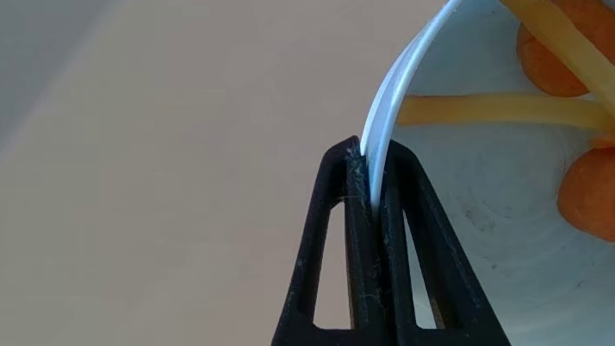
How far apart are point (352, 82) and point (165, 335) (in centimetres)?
14.7

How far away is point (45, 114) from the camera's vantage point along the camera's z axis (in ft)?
0.761

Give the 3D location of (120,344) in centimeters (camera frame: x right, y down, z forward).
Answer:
(-8.7, 8.0, 25.9)

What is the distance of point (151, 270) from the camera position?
0.834 ft

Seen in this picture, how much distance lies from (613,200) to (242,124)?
0.150m

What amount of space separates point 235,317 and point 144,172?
8.1 cm

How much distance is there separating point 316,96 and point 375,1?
0.165 ft

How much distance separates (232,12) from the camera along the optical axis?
0.239m

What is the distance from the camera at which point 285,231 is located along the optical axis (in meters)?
0.264

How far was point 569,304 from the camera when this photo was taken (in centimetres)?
18.4

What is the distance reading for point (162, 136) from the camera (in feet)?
0.798

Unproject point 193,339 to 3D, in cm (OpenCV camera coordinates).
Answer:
(-5.4, 7.9, 26.5)

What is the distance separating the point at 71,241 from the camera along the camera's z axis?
24.4 cm

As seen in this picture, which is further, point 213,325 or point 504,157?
point 213,325

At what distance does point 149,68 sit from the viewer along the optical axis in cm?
23.7

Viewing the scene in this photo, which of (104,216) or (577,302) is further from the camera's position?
(104,216)

